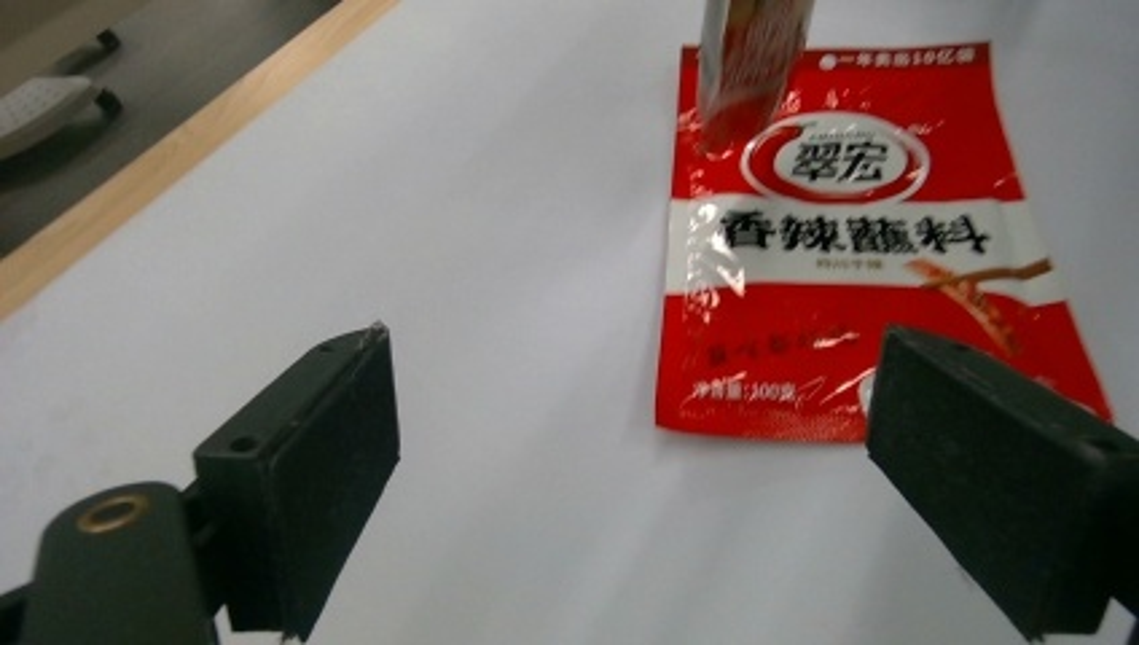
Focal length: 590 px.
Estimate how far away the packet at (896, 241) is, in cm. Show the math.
Actual size ≈ 15.4 cm
Edges: (669, 246), (1037, 239)
Apparent size = sqrt((1037 - 669)^2 + (246 - 239)^2) = 368 px
Depth = focal length * actual size / apparent size = 590 * 15.4 / 368 = 24.7 cm
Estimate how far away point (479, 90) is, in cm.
36.3
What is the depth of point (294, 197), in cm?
33.8
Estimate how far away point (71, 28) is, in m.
1.077
